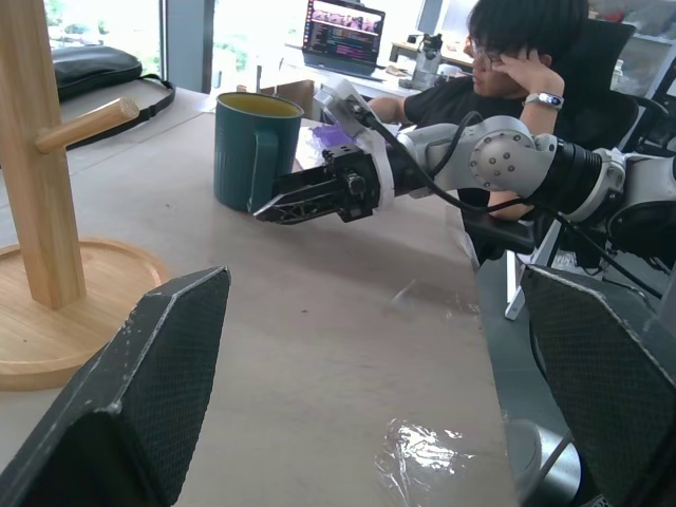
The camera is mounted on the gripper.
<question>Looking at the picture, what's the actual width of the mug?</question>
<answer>7 centimeters</answer>
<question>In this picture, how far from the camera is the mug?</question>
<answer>36 centimeters</answer>
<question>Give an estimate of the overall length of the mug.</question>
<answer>11 centimeters</answer>
